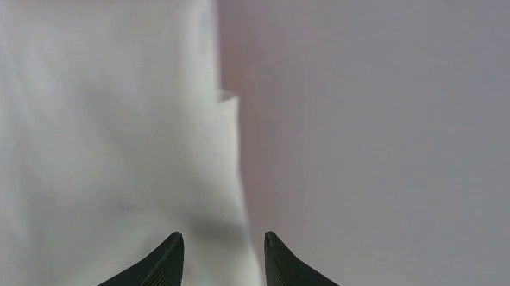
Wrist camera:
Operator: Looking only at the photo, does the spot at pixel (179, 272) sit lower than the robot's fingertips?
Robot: Yes
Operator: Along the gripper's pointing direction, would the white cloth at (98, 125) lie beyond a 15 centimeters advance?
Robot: No
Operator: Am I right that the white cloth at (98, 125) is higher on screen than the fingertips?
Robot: Yes
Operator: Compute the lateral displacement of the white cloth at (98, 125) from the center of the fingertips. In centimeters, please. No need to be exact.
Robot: left by 7
